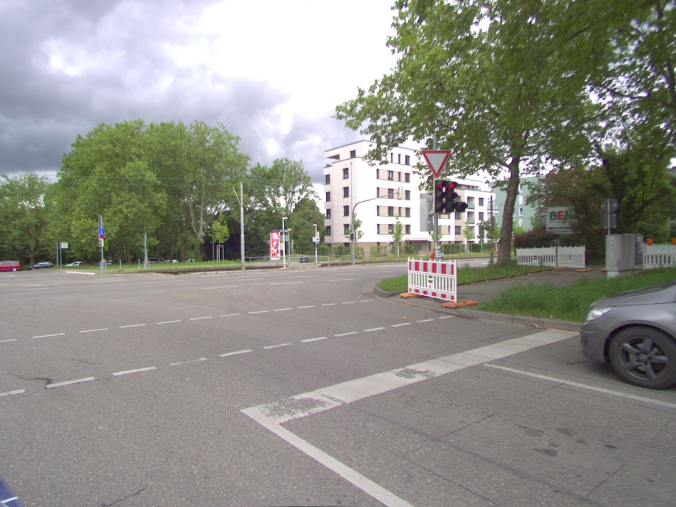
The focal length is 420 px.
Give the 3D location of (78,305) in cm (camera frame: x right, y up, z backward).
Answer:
(-738, -145, -1152)

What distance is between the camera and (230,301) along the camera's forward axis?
1204cm

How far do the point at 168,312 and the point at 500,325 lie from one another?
7352mm

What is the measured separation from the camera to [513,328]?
25.1 ft

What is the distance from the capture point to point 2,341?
692 cm

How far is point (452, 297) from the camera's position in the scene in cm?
1044

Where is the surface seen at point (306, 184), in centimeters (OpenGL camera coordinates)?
(-471, 1002, -6294)

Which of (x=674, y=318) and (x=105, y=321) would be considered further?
(x=105, y=321)

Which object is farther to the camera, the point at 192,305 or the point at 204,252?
the point at 204,252

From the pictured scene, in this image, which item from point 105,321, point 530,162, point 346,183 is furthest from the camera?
point 346,183

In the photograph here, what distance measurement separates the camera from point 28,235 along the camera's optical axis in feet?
240

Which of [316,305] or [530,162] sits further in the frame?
[530,162]

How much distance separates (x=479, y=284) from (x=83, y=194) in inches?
1899

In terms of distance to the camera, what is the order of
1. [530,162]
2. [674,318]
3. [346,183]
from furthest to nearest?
1. [346,183]
2. [530,162]
3. [674,318]

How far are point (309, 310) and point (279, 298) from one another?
9.07ft

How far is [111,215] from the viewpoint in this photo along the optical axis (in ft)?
156

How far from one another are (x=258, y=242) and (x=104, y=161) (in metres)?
25.4

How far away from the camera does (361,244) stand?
65.8 m

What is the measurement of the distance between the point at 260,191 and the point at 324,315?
172 ft

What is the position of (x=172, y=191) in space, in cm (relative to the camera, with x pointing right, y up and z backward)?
(-2411, 873, -5982)

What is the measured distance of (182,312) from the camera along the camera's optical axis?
987 cm

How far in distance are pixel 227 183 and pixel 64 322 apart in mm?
48558

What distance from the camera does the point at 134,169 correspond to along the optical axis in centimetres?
4283
